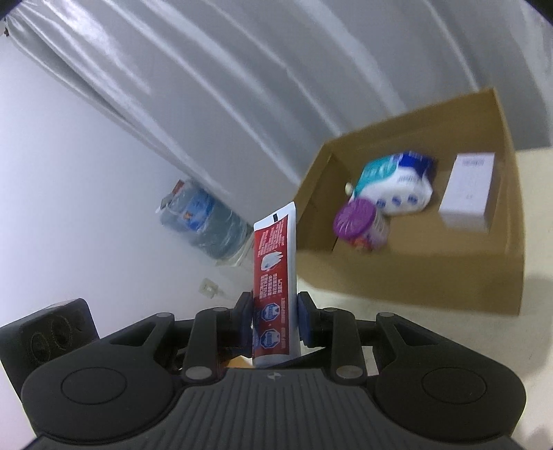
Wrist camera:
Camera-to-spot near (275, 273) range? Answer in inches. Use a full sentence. Looking through the camera, the spot near (275, 273) is about 5.4 inches away.
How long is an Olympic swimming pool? 50 metres
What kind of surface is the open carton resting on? It is resting on a plain, white, flat surface.
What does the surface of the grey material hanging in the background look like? It has long folds that make lighter and darker grey stripes.
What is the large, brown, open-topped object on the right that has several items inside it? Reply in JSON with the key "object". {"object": "cardboard box"}
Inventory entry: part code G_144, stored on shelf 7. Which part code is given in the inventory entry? G_144
